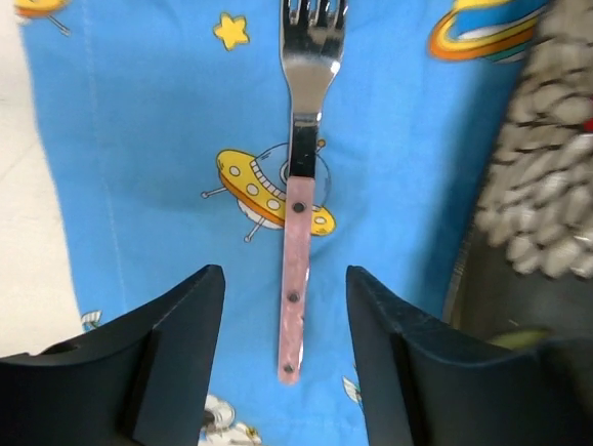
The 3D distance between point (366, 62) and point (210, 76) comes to 2.3 inches.
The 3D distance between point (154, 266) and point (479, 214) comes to 5.7 inches.
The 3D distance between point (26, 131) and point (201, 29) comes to 3.6 inches.
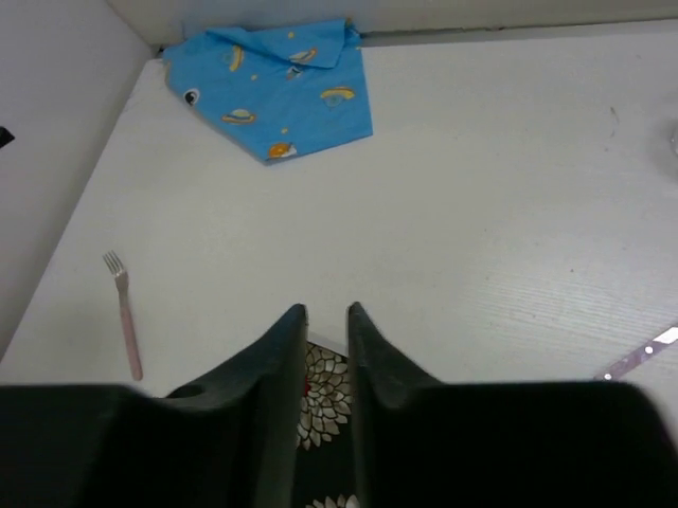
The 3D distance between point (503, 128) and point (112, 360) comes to 24.9 inches.
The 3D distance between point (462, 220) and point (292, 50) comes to 16.6 inches.
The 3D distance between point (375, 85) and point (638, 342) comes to 18.5 inches.
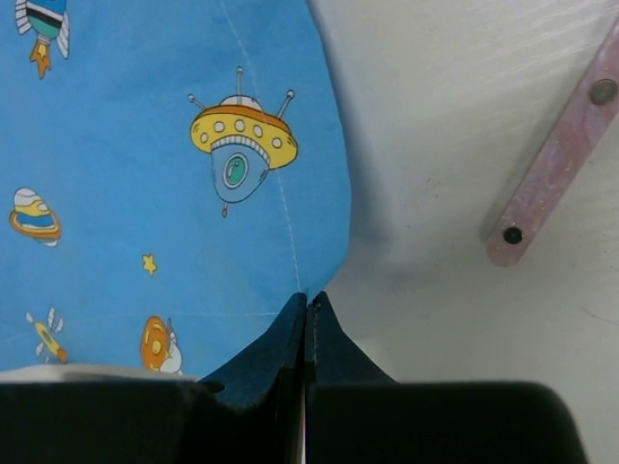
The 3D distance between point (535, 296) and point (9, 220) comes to 11.6 inches.
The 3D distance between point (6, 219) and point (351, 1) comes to 10.0 inches.
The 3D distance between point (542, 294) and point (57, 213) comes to 9.6 inches.
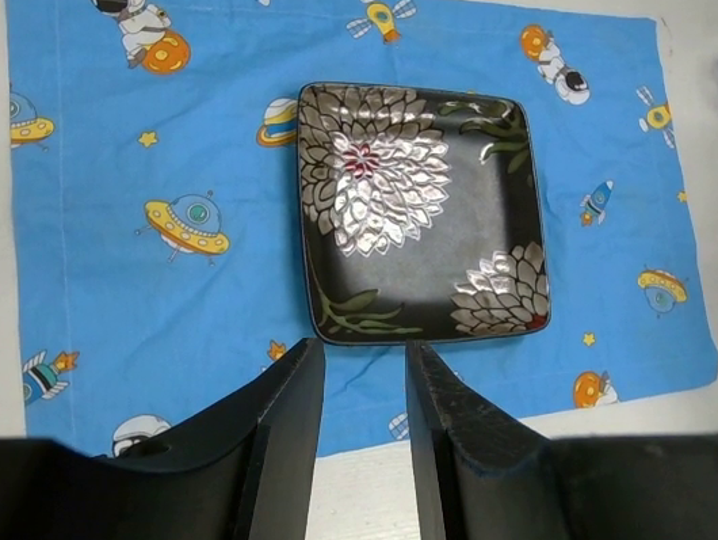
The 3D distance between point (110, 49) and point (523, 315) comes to 13.9 inches.
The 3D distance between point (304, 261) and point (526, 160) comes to 8.0 inches.
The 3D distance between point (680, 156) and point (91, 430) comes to 21.6 inches.
